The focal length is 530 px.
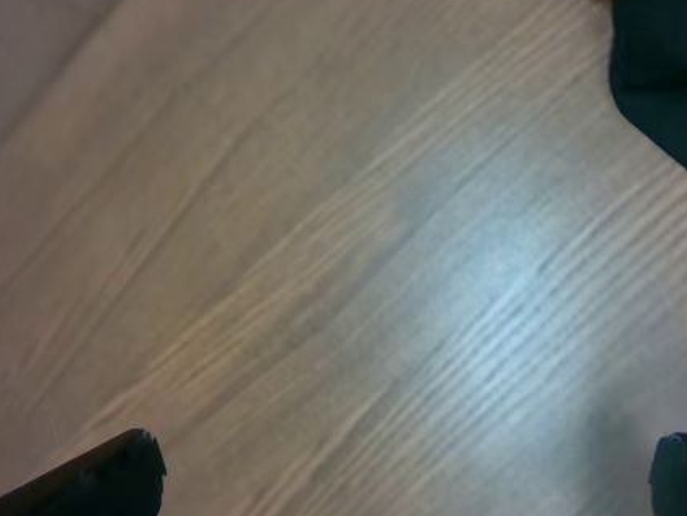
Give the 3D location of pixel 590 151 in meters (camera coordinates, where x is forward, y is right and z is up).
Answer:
(0.375, 0.186, 0.080)

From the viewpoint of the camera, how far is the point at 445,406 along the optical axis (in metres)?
0.398

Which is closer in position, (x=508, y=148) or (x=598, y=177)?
(x=598, y=177)

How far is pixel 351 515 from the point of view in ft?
1.377

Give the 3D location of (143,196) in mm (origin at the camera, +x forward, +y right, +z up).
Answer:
(574, -206, 64)

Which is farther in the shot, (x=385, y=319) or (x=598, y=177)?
(x=385, y=319)

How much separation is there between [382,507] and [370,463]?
34 mm

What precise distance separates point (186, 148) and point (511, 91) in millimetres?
328

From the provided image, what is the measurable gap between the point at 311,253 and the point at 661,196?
285 mm

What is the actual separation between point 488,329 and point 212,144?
0.329 metres

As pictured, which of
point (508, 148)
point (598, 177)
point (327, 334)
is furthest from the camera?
point (327, 334)

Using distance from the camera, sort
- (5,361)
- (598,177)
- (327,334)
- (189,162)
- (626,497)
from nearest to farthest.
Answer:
1. (626,497)
2. (598,177)
3. (327,334)
4. (189,162)
5. (5,361)

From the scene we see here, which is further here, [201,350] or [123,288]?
[123,288]

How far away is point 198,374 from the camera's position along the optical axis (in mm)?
509

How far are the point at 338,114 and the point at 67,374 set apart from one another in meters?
0.396

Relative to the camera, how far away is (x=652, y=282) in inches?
13.51

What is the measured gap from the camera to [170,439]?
1.682 feet

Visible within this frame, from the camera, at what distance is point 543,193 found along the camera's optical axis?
15.22 inches

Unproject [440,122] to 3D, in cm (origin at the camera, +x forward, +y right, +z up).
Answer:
(43.4, 8.2, 11.4)

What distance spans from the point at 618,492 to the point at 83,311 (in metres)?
0.537

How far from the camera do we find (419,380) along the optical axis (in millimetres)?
410

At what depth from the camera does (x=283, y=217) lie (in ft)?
1.611

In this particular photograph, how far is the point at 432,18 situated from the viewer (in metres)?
0.452
